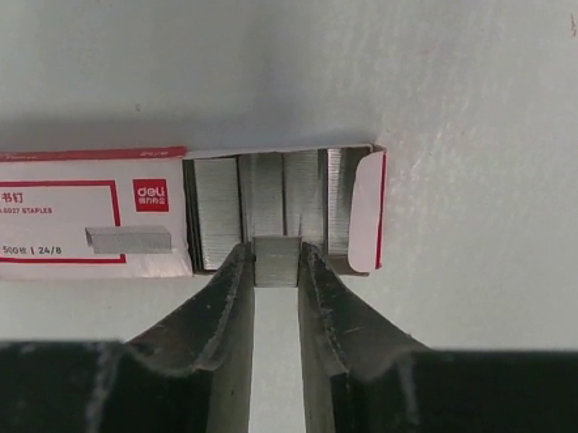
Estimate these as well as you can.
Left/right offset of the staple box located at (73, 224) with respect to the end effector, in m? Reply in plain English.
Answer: It comes to 0.061 metres left.
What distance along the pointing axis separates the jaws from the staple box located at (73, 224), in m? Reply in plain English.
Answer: 0.009 metres along the approach axis.
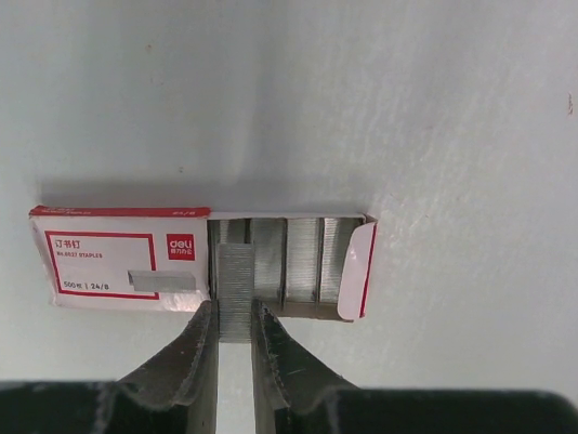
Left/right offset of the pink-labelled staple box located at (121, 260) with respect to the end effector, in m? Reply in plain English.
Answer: It comes to 0.043 metres left.
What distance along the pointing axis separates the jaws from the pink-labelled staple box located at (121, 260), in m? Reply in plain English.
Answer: 0.019 metres along the approach axis.
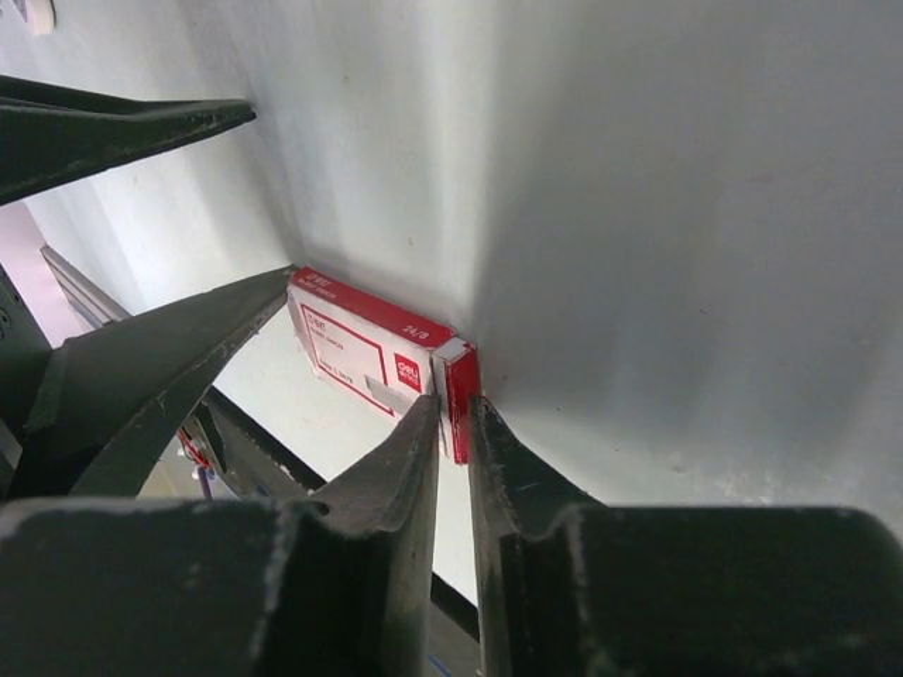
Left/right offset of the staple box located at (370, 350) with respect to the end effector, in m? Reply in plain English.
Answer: It comes to 0.024 metres left.
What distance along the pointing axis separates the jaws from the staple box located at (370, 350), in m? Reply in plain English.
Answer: 0.016 metres along the approach axis.
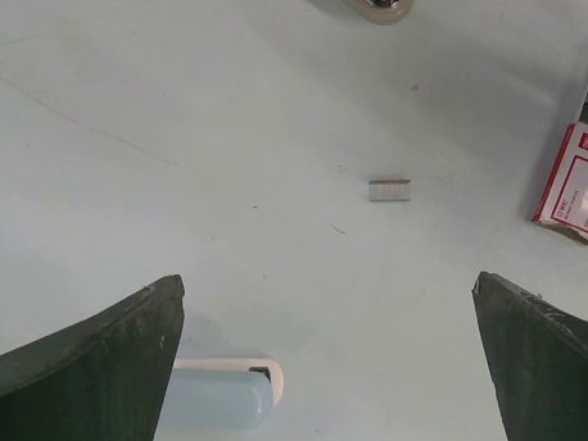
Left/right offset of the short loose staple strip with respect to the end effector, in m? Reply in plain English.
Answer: It comes to 0.039 metres right.
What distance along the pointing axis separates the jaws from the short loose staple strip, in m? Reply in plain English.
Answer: 0.136 metres along the approach axis.
